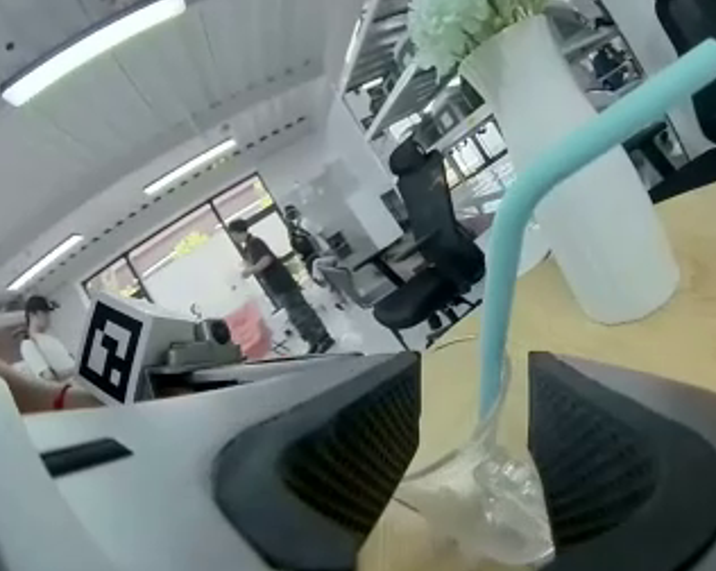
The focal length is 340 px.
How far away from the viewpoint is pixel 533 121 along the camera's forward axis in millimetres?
193

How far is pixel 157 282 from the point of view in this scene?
4.620m

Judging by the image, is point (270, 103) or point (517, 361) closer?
point (517, 361)

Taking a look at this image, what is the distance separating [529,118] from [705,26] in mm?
1016

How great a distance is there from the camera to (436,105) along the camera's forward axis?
178.7cm

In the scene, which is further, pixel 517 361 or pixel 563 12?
pixel 563 12

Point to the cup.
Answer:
[488,492]

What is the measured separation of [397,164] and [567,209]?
69.43 inches

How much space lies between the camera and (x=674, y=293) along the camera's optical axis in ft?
0.637

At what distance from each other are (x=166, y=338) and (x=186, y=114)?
13.485 ft

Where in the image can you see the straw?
(538, 186)

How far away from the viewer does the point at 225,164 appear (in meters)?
4.409

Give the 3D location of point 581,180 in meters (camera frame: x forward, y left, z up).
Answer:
(0.189, -0.148, 0.066)

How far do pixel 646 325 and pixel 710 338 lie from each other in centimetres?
5.4

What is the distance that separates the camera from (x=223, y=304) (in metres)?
4.800

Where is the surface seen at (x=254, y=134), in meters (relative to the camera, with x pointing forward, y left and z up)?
(4.247, 1.414, 1.849)

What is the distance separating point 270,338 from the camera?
4697mm

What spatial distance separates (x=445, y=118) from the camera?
5.860 feet

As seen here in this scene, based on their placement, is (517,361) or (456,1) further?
(517,361)
